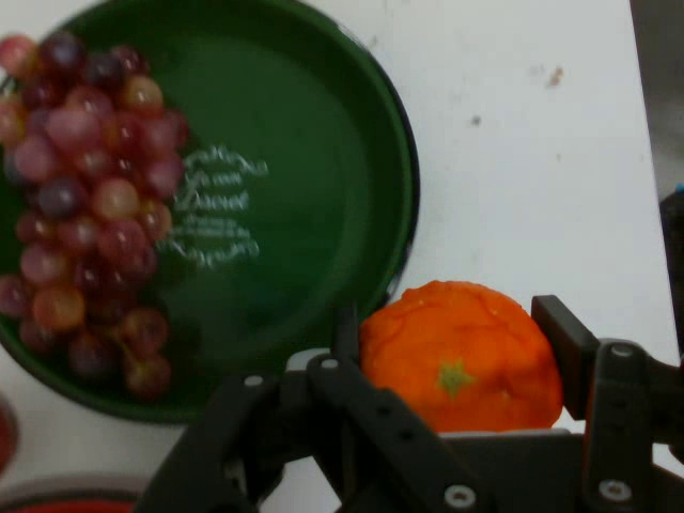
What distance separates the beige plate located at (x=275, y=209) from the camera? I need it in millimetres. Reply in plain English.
I can't answer that: there isn't a beige plate in the photo.
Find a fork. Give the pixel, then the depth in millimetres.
I can't answer that: there isn't a fork in the photo.
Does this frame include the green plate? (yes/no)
Yes.
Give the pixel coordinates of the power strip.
I can't spot any power strip.
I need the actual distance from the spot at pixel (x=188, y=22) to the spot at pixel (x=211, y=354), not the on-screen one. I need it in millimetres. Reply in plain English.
The direct distance between the spot at pixel (x=188, y=22) and the spot at pixel (x=211, y=354) works out to 172 millimetres.
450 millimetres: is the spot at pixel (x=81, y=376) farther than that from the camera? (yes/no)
No.
